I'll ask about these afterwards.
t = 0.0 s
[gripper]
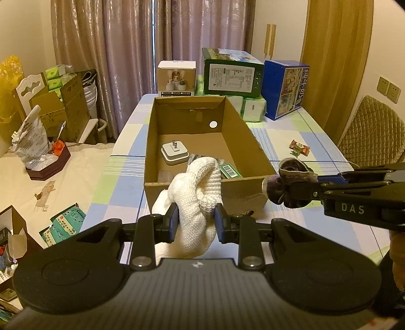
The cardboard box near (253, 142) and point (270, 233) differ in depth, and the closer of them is point (270, 233).
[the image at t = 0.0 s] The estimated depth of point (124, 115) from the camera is 171.5 cm.
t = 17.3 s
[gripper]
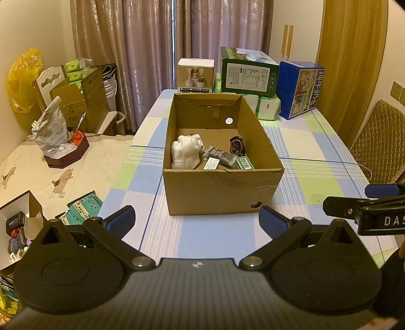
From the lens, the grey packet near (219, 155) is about 49.6 cm away.
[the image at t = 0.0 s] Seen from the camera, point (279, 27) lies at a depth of 84.2 cm.
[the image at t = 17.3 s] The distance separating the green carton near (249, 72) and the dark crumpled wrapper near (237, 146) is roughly 28.2 cm.
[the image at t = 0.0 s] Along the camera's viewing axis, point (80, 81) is 112.0 cm out.
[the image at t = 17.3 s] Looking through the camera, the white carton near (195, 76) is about 63.9 cm away.
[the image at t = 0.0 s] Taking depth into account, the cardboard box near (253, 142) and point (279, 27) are 96.9 cm apart.
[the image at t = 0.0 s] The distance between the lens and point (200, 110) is 54.9 cm.
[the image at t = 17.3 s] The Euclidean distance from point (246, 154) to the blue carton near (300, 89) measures 38.9 cm.
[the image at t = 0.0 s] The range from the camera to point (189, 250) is 13.7 cm.
